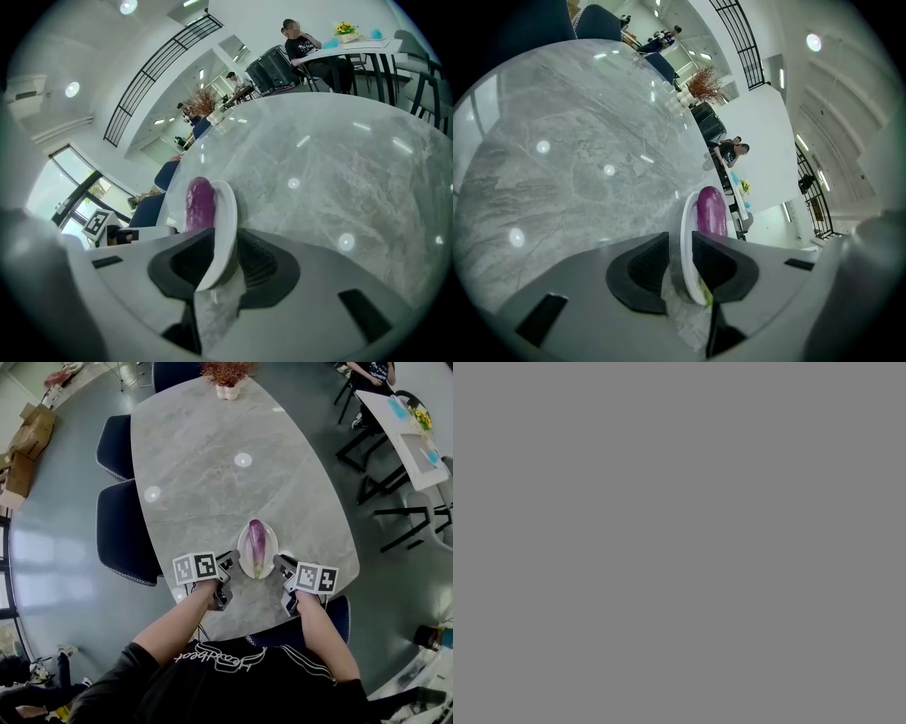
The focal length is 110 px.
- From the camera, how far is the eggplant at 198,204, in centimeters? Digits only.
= 15.5
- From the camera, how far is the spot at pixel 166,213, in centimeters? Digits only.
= 37.5
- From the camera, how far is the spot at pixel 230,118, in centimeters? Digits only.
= 53.9
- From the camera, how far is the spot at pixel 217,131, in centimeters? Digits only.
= 53.5
